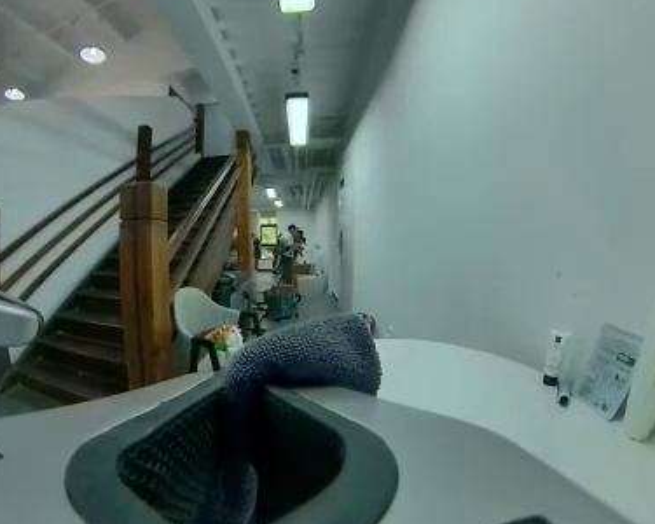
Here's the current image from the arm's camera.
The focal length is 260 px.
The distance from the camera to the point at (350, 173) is 317 cm.
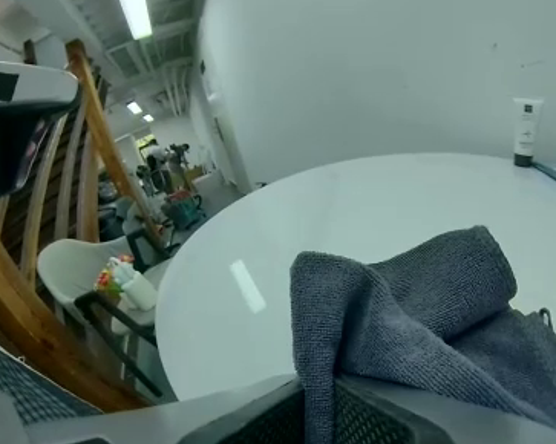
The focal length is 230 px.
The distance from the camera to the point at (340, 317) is 9 cm.
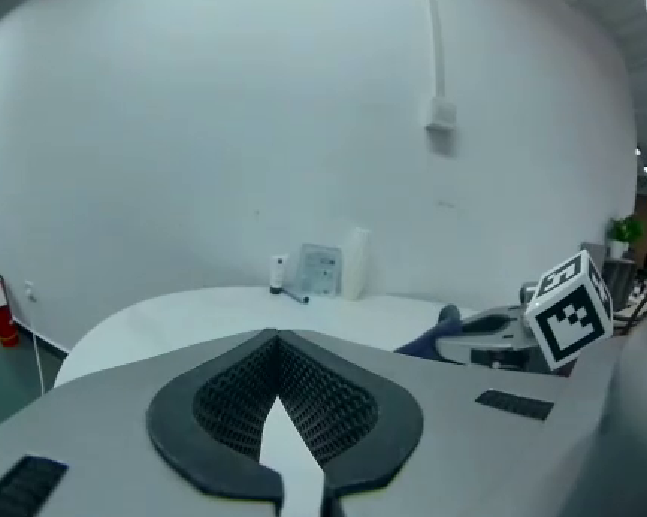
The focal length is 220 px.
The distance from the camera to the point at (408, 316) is 65 cm.
